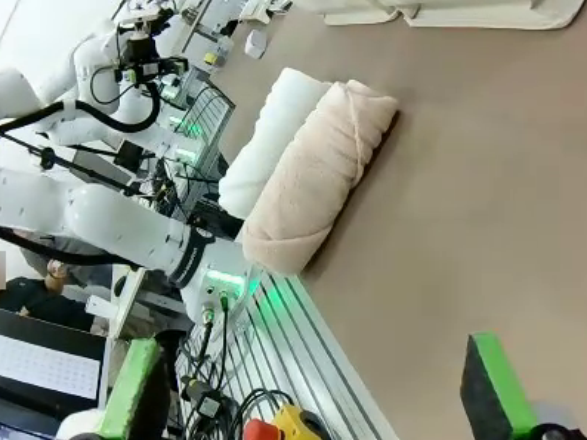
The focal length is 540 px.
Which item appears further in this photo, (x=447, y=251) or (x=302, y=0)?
(x=302, y=0)

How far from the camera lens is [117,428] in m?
0.101

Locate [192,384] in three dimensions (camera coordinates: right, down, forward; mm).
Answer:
(-202, 327, 1024)

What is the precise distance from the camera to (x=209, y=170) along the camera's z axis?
2052mm

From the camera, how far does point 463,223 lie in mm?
393

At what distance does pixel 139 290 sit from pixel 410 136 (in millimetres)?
1964

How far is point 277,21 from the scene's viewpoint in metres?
1.991

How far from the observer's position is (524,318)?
30.7 cm

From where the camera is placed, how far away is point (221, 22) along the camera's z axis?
136.34 inches

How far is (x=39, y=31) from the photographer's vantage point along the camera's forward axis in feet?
15.182

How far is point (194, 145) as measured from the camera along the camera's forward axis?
2.186 meters

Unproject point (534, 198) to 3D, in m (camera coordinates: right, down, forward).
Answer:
(0.162, -0.014, 0.337)

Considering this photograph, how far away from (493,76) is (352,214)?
0.656 ft

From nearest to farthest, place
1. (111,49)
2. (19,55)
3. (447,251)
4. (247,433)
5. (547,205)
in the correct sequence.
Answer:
(547,205), (447,251), (247,433), (111,49), (19,55)

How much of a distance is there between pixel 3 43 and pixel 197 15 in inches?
100.51

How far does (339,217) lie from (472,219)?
7.87 inches

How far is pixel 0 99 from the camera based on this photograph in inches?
35.00

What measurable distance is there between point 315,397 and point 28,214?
1.989 feet

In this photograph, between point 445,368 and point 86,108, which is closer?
point 445,368

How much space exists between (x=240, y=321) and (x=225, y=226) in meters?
1.144

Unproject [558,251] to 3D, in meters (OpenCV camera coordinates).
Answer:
(0.163, 0.020, 0.304)

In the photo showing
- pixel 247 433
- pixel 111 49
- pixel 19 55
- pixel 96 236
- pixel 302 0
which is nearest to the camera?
pixel 247 433
